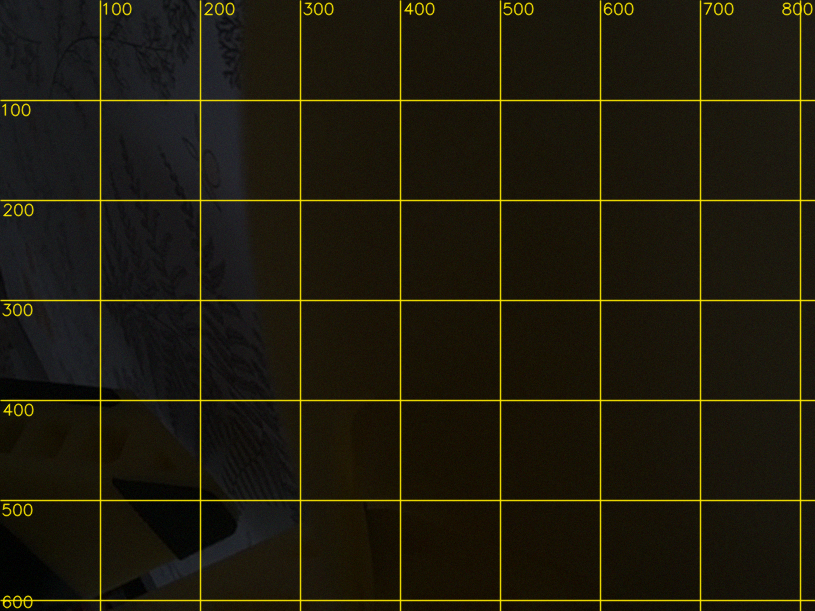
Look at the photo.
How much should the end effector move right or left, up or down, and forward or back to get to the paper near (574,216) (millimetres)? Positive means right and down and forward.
(20, -50, -8)

